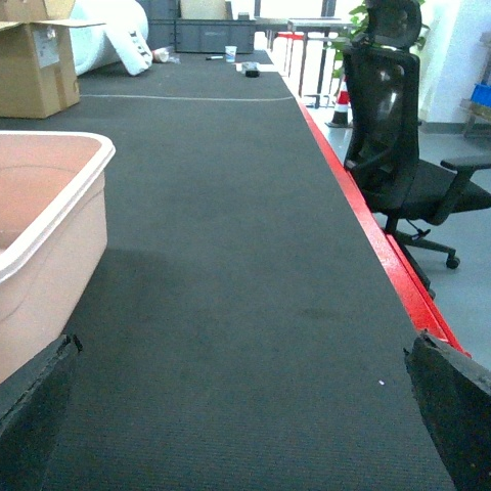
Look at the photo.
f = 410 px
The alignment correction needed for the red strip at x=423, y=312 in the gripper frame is 23.0 cm to the right and 21.1 cm down.
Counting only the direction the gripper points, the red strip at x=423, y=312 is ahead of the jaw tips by 28.6 cm.
